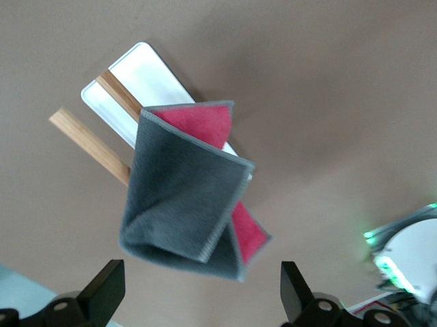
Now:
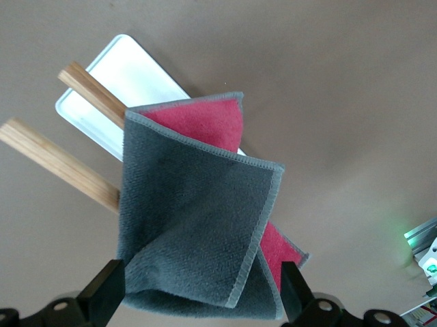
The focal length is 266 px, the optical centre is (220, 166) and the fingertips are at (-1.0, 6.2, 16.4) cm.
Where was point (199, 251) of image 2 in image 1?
[184, 218]
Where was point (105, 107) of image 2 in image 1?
[126, 105]
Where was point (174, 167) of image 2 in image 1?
[172, 155]
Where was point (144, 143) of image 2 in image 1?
[152, 135]
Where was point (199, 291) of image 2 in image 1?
[181, 247]
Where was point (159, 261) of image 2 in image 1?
[154, 222]
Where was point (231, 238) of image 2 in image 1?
[208, 212]
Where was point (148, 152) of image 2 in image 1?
[154, 141]
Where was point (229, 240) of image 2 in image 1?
[207, 213]
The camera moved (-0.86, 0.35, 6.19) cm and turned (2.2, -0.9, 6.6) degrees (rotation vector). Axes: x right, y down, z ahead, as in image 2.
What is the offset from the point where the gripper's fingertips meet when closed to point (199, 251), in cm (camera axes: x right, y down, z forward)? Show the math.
Same point in image 1: (184, 218)
Lens distortion: small
Corrected for the turn = (184, 218) rotated by (-2.2, 0.9, -6.6) degrees = (195, 232)
Disparity in y = 232 - 251 = -19 px
Pixels from centre = 232 - 166 = 66 px
Depth = (focal length * move down - pixels from centre * move ahead) / disparity = (266 * 0.35 - 66 * 6.19) / (-19) = (93.1 - 408.54) / (-19) = -315.44 / (-19) = 16.6 cm
Right of the camera = (x - centre x) * depth / focal length = (199 - 220) * 16.6 / 266 = -1.3 cm
Down from the camera = (y - centre y) * depth / focal length = (251 - 166) * 16.6 / 266 = 5.3 cm
Offset = (right, down, depth) - fingertips = (-1.3, 5.3, 16.6) - (-1.0, 6.2, 16.4) = (-0.3, -0.9, 0.2) cm
Between the fingers? yes
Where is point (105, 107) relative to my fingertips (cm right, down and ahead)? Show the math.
Same point in image 1: (126, 105)
Lens distortion: small
Corrected for the turn = (126, 105) rotated by (-2.2, 0.9, -6.6) degrees = (126, 127)
Disparity in x = 126 - 105 = 21 px
Pixels from centre = 126 - 220 = -94 px
Depth = (focal length * move right - pixels from centre * move ahead) / disparity = (266 * (-0.86) - (-94) * 6.19) / 21 = (-228.76 - (-581.86)) / 21 = 353.1 / 21 = 16.8 cm
Right of the camera = (x - centre x) * depth / focal length = (105 - 220) * 16.8 / 266 = -7.3 cm
Down from the camera = (y - centre y) * depth / focal length = (107 - 166) * 16.8 / 266 = -3.7 cm
Offset = (right, down, depth) - fingertips = (-7.3, -3.7, 16.8) - (-1.0, 6.2, 16.4) = (-6.3, -9.9, 0.4) cm
Between the fingers? no
